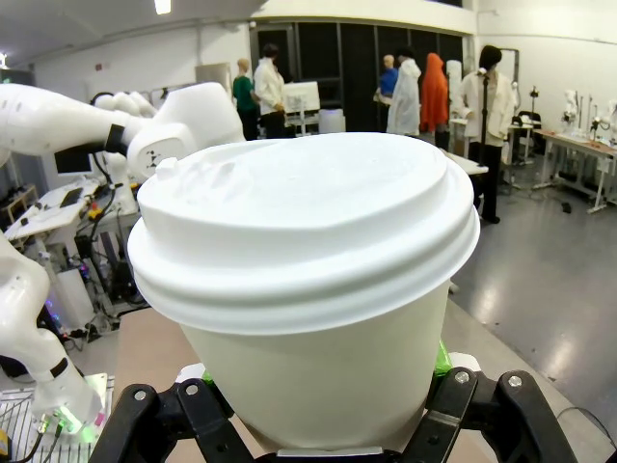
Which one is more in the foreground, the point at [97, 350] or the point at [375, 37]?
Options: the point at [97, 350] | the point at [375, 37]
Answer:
the point at [97, 350]
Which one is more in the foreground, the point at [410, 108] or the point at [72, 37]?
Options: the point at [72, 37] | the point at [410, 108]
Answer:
the point at [410, 108]
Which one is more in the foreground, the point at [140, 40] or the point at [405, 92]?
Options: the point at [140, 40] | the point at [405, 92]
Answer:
the point at [405, 92]
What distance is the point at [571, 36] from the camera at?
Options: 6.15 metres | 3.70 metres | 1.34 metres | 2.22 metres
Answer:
3.70 metres
